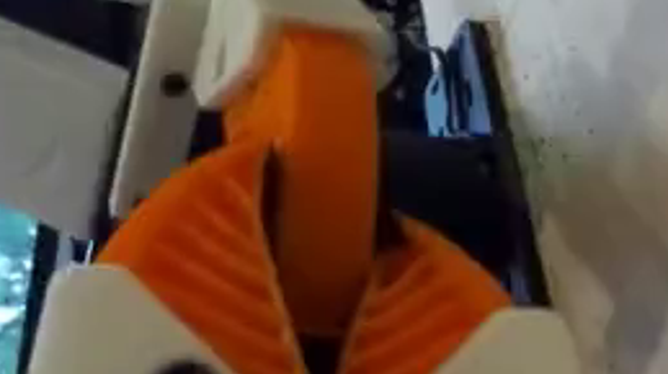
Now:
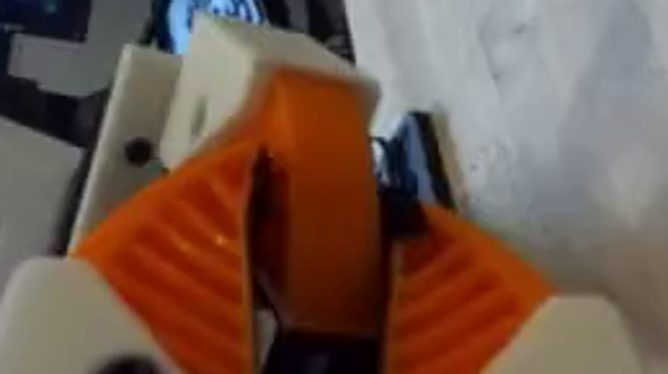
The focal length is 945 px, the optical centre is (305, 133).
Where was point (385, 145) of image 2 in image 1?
[442, 56]
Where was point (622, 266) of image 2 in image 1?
[664, 166]
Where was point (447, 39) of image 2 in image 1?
out of view
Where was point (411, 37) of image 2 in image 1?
out of view
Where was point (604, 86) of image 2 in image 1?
out of view
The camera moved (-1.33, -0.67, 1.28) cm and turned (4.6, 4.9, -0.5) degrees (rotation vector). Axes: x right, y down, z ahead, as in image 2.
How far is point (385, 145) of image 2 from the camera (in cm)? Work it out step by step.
Match in image 1: (442, 56)
Lens distortion: small
With the camera's turn undone = (442, 56) rotated by (-4.6, -4.9, 0.5) degrees = (360, 133)
Disparity in x = 360 - 385 = -25 px
Pixels from centre = 360 - 305 = 55 px
Depth = (focal length · move right - pixels from centre · move ahead) / disparity = (945 · (-1.33) - 55 · 1.28) / (-25) = (-1256.85 - 70.4) / (-25) = -1327.25 / (-25) = 53.1 cm
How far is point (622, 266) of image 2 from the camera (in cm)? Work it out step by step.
Match in image 1: (664, 166)
Lens distortion: small
With the camera's turn undone = (664, 166) rotated by (-4.6, -4.9, 0.5) degrees = (575, 243)
Disparity in x = 575 - 622 = -47 px
Pixels from centre = 575 - 305 = 270 px
Depth = (focal length · move right - pixels from centre · move ahead) / disparity = (945 · (-1.33) - 270 · 1.28) / (-47) = (-1256.85 - 345.6) / (-47) = -1602.45 / (-47) = 34.1 cm
